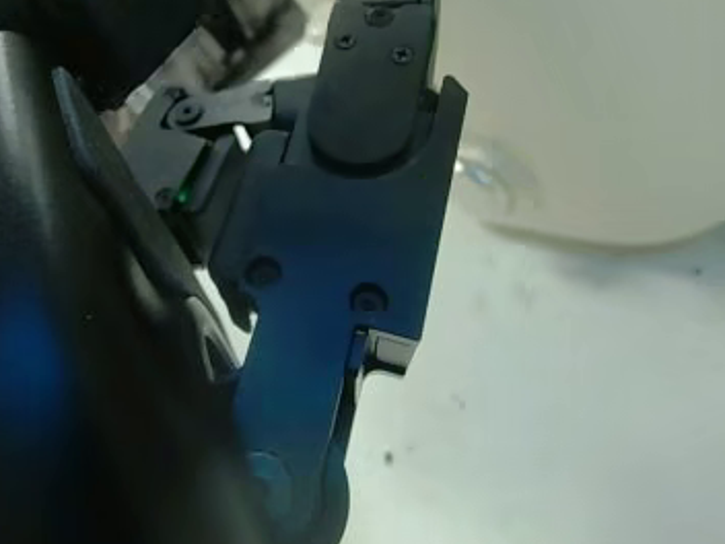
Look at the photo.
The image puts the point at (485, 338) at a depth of 9.9in.
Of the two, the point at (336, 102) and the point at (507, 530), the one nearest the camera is the point at (336, 102).
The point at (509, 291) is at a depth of 10.2in.
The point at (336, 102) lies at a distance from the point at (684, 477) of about 6.4in.
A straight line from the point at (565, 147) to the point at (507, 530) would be 4.6in long.
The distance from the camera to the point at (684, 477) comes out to 7.3in.
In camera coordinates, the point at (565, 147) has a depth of 8.2in.
